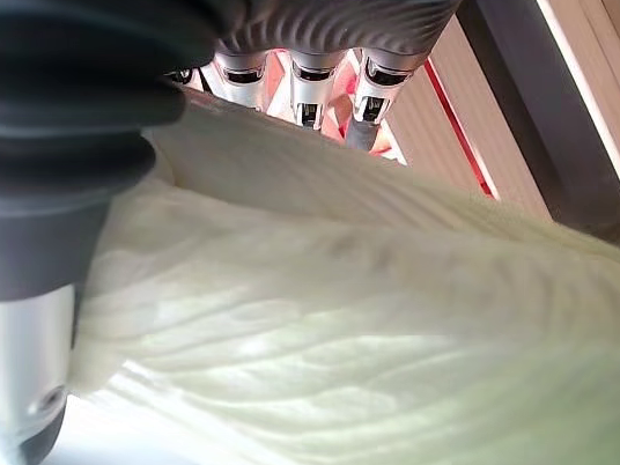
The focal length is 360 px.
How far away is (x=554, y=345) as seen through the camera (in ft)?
0.253

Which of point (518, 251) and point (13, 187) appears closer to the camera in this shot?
point (13, 187)

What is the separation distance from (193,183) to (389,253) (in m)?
0.051

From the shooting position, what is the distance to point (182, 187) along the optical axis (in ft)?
0.297

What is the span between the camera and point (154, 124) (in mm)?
63

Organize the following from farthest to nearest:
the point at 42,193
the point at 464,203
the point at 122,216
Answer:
the point at 464,203
the point at 122,216
the point at 42,193

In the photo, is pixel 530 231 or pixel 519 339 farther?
pixel 530 231

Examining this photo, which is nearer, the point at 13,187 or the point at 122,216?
the point at 13,187

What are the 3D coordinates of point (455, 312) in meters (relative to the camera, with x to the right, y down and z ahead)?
(0.030, 0.017, 0.078)

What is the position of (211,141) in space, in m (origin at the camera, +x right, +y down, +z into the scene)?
(-0.025, -0.023, 0.093)

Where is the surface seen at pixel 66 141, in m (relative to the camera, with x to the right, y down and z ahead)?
(-0.038, -0.014, 0.056)

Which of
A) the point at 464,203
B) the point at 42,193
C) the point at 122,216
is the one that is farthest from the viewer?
the point at 464,203

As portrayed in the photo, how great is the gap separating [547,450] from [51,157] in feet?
0.356

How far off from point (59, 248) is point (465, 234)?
0.302ft

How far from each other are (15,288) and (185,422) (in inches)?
1.93

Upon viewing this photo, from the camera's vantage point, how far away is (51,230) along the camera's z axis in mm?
66

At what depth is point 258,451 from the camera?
8.3 centimetres

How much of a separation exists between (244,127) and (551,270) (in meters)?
0.082

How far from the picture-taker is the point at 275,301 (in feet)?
0.274

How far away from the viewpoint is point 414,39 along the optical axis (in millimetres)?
103

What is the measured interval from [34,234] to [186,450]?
6.6 centimetres

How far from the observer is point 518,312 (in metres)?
0.080

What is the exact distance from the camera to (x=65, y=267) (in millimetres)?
75
